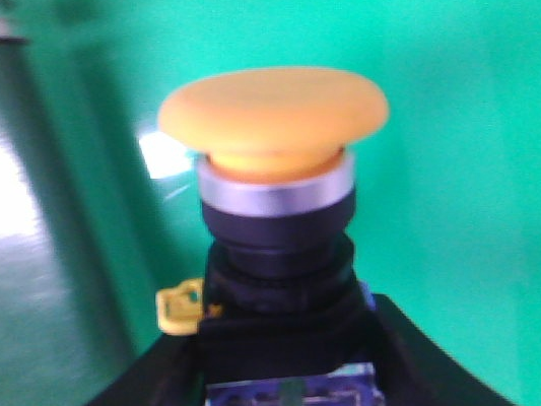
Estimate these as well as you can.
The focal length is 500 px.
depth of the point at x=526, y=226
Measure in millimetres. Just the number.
222

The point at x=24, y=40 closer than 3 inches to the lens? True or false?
False.

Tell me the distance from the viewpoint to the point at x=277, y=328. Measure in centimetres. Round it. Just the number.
9

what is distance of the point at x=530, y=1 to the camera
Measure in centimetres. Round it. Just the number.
21

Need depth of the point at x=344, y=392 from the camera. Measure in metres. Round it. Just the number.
0.09

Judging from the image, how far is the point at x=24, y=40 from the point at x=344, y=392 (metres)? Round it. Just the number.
0.15

